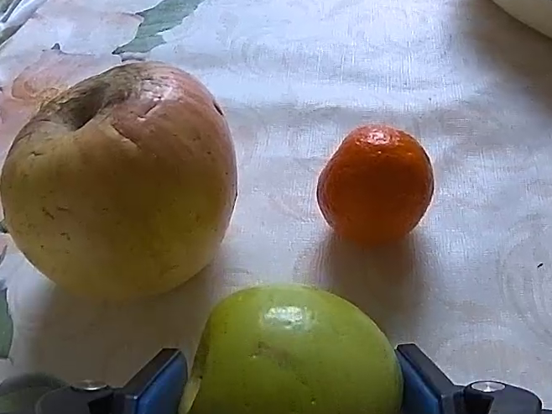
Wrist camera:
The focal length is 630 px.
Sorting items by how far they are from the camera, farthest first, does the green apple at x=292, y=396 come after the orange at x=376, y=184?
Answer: Yes
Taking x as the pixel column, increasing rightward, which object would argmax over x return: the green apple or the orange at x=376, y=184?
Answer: The orange
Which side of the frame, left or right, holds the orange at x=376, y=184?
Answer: Right
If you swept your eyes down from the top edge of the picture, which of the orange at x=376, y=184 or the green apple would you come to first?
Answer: The orange
